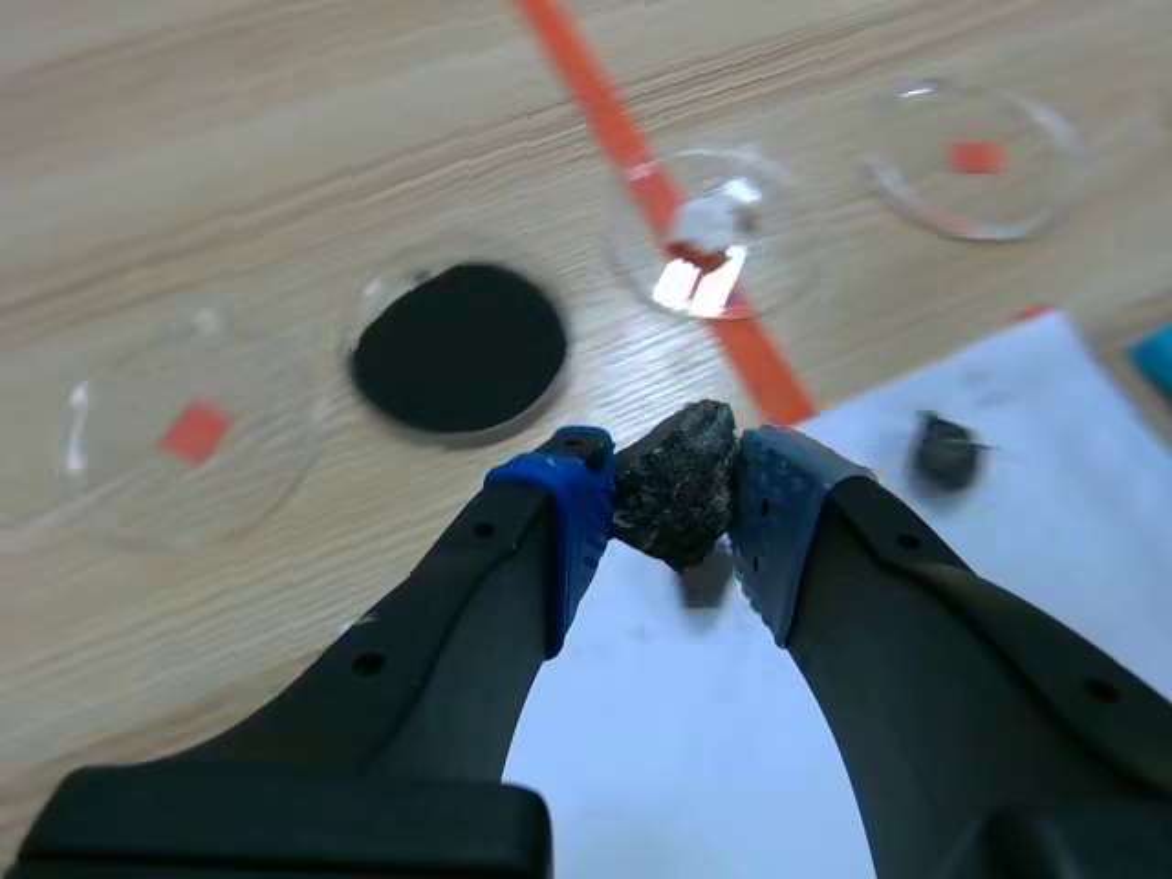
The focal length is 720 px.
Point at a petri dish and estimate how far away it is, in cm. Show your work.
Pixel: (978, 163)
Endpoints: (876, 141), (1081, 185)
Apparent size = sqrt((1081 - 876)^2 + (185 - 141)^2) = 210 px
Real size: about 9.3 cm
Distance = focal length * real size / apparent size = 720 * 9.3 / 210 = 31.9 cm
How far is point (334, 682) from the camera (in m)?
0.074
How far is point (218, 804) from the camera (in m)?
0.051
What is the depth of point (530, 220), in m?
0.303
